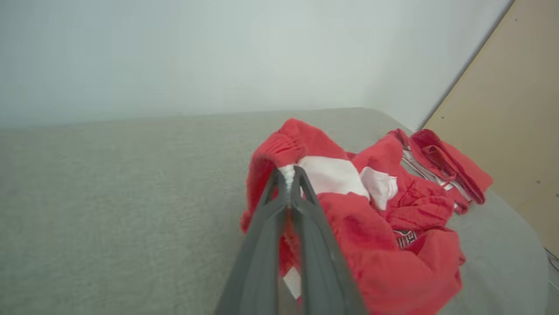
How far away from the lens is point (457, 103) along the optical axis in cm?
96.9

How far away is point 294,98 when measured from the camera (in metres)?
0.633

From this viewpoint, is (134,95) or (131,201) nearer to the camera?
(131,201)

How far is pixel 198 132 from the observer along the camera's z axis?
31.6 centimetres

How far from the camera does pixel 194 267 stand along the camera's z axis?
168mm

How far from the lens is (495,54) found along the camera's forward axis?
0.812 m

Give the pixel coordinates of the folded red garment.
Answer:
(441, 161)

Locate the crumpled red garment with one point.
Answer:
(393, 253)

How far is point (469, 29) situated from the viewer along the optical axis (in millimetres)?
832

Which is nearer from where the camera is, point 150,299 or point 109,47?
point 150,299

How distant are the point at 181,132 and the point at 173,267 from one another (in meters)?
0.201

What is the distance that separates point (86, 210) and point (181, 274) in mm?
102

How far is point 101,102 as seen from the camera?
389mm

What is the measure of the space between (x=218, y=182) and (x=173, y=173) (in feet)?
0.164

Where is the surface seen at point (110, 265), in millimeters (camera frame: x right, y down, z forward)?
(-125, 74, 149)

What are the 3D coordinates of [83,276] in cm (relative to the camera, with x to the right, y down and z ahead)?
(-13.7, 7.7, 13.9)

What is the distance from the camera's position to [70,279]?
0.135 metres

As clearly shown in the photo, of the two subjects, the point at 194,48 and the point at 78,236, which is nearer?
the point at 78,236

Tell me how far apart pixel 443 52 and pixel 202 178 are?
1100 mm
